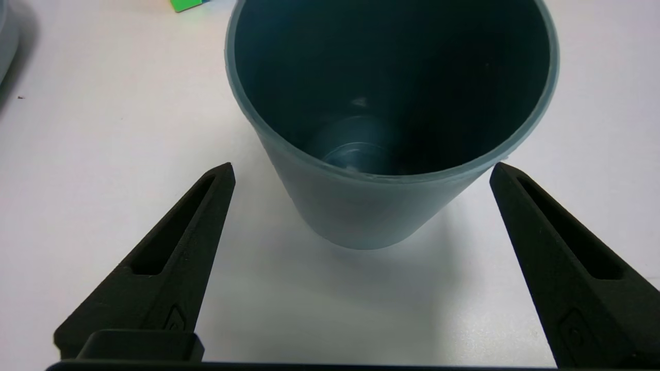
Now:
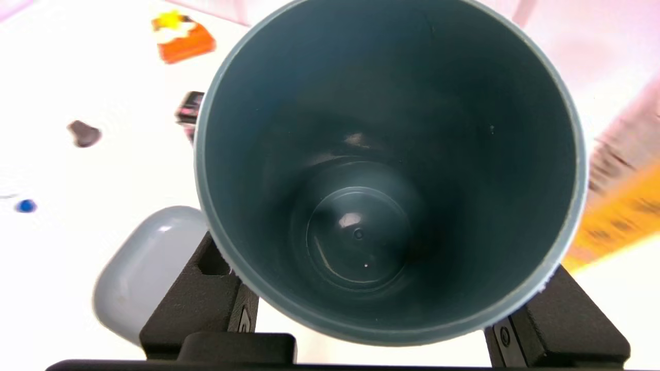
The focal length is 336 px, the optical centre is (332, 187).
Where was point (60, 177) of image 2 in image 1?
out of view
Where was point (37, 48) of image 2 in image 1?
out of view
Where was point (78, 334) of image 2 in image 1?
out of view
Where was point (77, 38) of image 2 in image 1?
out of view
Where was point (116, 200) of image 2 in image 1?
out of view
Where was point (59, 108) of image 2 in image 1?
out of view
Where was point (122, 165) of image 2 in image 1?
out of view
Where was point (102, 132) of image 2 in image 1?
out of view
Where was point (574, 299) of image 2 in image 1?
on the gripper
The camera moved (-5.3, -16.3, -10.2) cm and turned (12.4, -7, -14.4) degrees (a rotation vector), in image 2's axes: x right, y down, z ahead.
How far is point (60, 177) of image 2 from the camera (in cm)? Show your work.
In image 1: out of view, so can't triangulate
Estimated depth ≈ 41.2 cm
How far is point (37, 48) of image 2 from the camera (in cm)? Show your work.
In image 1: out of view, so can't triangulate
Estimated depth ≈ 55.2 cm
